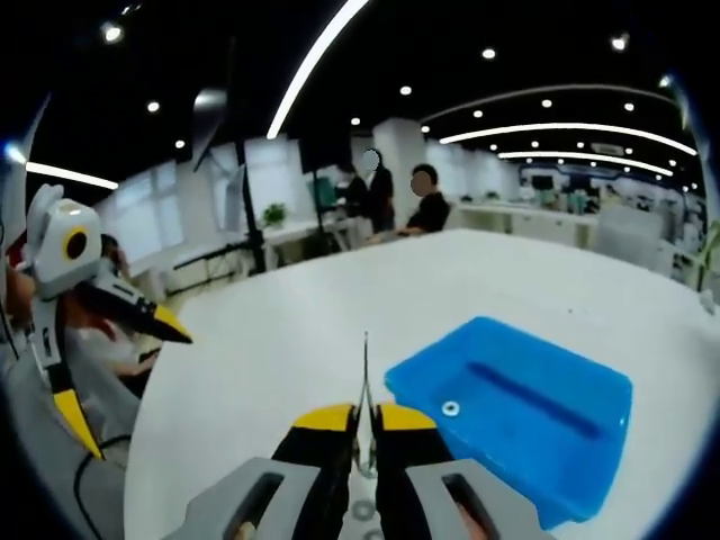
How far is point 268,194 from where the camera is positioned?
3.61m

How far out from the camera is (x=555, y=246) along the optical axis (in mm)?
598

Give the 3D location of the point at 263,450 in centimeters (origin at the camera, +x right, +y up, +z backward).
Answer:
(-8.3, -13.7, -15.1)

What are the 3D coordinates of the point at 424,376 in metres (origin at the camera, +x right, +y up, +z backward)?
(0.049, -0.072, -0.177)

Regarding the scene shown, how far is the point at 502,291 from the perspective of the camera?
36.8cm

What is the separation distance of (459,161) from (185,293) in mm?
6029

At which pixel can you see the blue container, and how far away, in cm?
[529,451], 11.2 cm

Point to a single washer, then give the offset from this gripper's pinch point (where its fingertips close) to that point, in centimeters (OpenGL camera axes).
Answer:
[451, 408], offset (7.1, -4.3, -4.8)

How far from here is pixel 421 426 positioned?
0.08 m

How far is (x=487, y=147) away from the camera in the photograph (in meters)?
3.96

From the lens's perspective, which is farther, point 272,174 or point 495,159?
point 495,159

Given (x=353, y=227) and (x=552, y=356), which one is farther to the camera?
(x=353, y=227)

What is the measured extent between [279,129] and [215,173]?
1384 mm

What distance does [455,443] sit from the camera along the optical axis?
109 mm

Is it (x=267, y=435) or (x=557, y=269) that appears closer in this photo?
(x=267, y=435)

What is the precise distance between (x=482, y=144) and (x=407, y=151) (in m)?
2.15

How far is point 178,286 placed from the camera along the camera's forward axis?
3521 millimetres

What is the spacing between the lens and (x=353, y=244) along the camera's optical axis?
2.29 metres

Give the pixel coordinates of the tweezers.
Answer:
(366, 370)

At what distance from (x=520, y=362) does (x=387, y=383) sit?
12.6 cm
